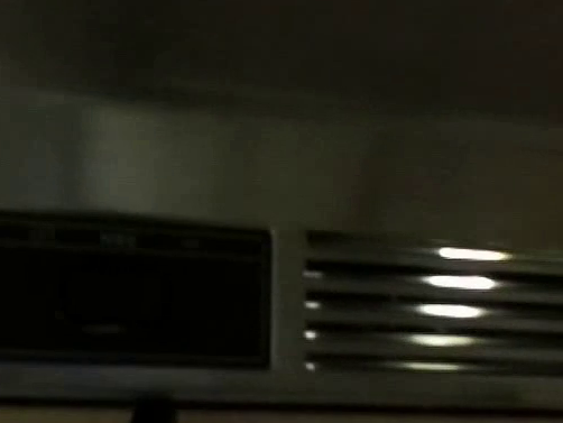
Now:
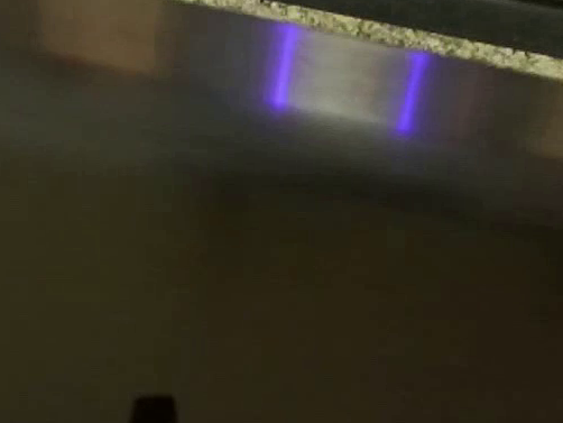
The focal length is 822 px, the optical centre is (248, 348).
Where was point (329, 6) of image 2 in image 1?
out of view
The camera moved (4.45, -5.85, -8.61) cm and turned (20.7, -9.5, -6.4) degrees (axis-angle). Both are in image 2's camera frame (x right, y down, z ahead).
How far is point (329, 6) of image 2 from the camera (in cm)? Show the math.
In image 1: out of view, so can't triangulate
Estimated depth ≈ 76.8 cm
